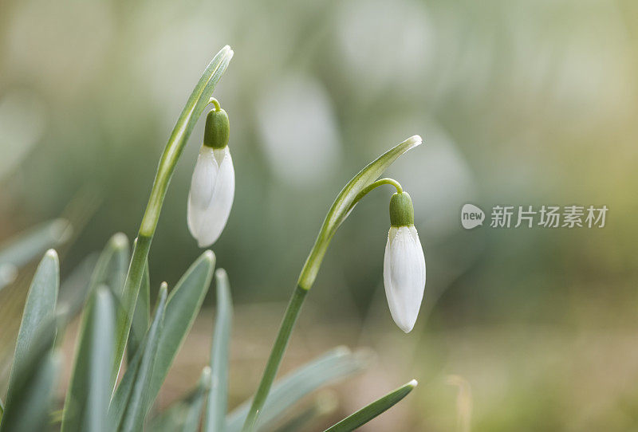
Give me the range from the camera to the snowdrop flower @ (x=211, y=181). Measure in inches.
The depth is 6.4 inches.

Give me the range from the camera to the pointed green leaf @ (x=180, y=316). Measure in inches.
The depth is 7.0 inches.

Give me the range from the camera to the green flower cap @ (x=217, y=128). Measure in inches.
The depth is 6.4 inches.

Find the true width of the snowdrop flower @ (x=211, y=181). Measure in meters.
0.007 meters

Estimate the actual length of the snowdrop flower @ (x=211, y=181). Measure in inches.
Maybe 1.0 inches.

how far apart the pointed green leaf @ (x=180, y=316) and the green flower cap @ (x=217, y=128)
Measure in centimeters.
Best guess: 3.8 centimeters.

